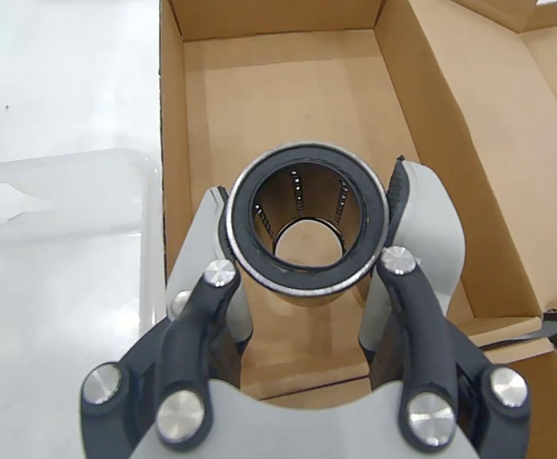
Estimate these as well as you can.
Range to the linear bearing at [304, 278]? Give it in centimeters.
10.3
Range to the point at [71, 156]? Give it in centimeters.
18.6
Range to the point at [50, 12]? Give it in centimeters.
34.7
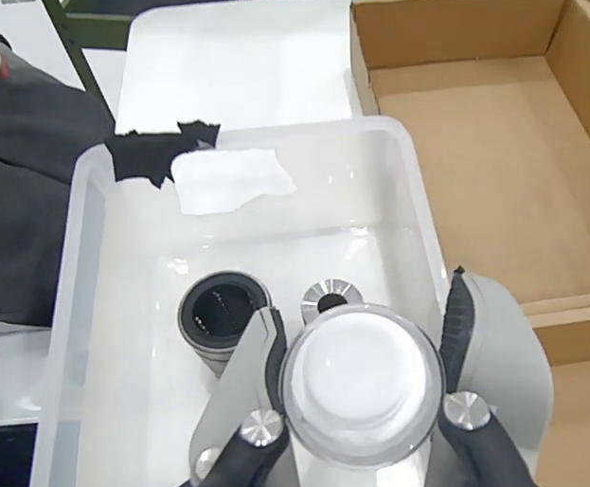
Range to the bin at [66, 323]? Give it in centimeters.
23.7
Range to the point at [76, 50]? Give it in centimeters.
87.0
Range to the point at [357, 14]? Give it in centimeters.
42.9
